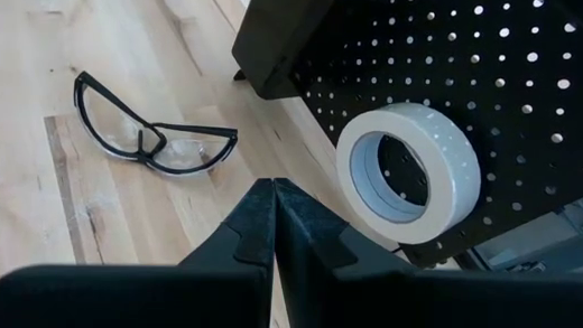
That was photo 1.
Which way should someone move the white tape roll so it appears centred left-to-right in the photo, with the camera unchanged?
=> left
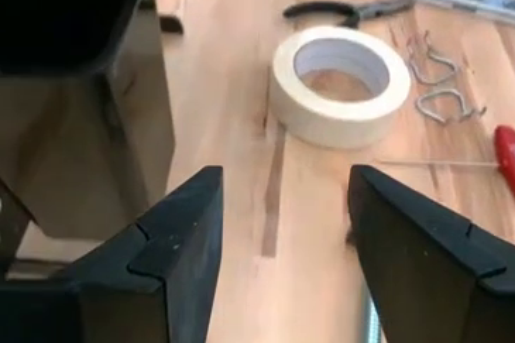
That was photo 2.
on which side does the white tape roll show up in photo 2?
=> right
